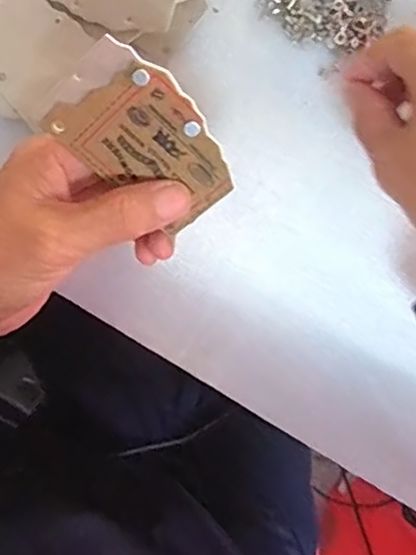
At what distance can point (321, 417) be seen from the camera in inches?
13.35

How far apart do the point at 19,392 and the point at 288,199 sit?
0.560 feet

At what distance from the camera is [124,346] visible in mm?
495

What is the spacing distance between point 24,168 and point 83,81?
0.046 metres

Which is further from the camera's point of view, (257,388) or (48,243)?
(257,388)

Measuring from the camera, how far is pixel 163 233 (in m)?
0.287

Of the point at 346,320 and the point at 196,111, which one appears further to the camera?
the point at 346,320

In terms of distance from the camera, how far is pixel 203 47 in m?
0.336

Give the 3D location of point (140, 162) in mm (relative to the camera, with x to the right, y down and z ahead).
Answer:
(-30, -51, 266)

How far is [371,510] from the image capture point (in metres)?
0.947

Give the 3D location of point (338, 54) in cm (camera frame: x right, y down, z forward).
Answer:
(7.4, -12.5, 33.8)

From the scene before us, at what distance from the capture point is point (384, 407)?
1.111 ft

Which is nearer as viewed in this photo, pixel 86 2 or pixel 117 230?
pixel 117 230

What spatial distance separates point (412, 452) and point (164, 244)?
0.170 meters

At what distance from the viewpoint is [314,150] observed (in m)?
0.334

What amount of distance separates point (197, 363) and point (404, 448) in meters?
0.115

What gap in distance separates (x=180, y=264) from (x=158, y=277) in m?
0.014

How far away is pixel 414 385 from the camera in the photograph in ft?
1.100

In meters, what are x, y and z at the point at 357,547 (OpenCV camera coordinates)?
(0.206, 0.369, 0.924)

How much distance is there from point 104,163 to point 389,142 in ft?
0.415

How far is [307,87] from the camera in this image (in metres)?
0.339
